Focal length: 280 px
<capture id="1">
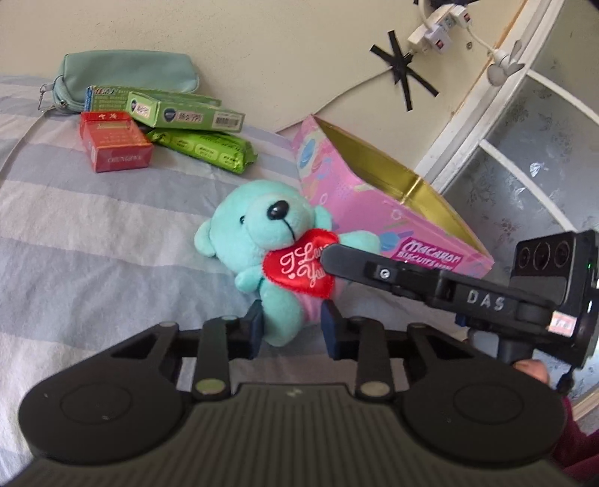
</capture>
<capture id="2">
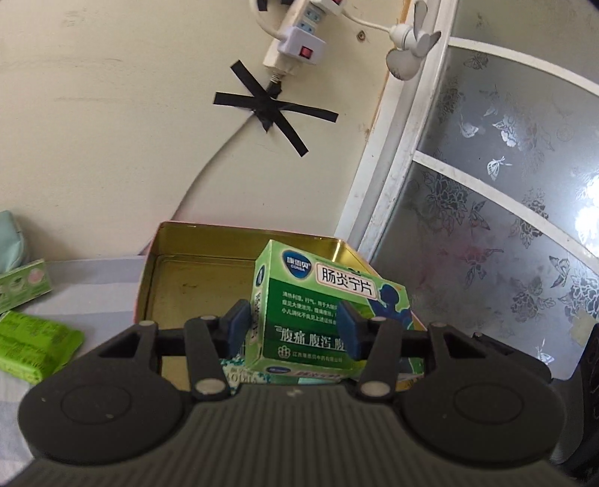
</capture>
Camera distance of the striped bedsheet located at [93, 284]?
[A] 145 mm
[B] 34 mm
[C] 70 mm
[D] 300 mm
[D]
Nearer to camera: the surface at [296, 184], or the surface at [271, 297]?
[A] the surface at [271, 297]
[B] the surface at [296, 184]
[A]
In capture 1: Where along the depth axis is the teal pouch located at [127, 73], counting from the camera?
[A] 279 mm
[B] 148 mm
[A]
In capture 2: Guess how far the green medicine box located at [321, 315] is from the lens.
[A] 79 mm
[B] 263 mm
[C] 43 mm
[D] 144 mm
[D]
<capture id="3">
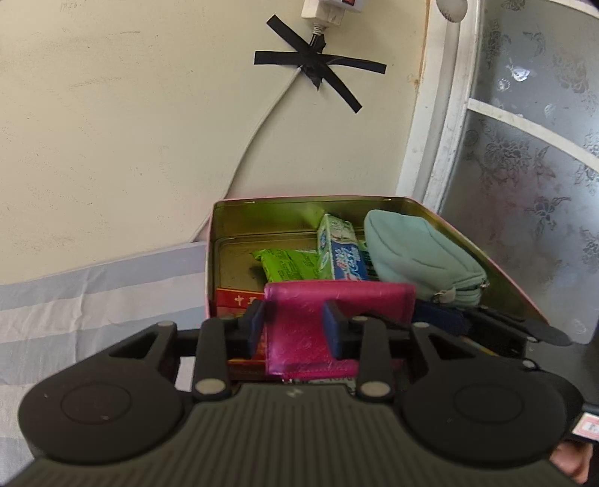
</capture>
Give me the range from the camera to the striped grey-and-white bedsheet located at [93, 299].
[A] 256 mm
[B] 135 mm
[A]
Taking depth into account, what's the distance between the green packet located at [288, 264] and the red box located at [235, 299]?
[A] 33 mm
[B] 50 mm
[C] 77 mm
[C]
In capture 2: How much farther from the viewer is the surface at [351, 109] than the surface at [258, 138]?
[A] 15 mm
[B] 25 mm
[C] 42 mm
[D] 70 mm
[D]
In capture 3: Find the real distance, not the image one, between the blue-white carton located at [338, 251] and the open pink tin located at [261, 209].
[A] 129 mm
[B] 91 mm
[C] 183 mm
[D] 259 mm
[A]
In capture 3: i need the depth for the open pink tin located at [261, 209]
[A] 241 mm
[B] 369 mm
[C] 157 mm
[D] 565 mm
[B]
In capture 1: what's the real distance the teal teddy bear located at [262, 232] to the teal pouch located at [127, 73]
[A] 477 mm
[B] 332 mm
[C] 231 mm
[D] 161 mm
[B]
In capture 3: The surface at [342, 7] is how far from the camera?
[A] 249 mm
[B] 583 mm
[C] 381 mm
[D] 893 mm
[A]
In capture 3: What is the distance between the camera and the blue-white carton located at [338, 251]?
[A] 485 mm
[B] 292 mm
[B]
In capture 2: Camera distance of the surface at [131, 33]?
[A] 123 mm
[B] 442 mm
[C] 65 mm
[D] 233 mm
[D]
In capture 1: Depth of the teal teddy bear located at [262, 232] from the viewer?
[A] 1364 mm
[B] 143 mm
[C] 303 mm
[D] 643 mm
[B]
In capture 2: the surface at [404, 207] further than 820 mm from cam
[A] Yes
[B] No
[B]
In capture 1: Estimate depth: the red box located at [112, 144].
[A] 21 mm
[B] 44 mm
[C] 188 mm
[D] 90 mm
[C]
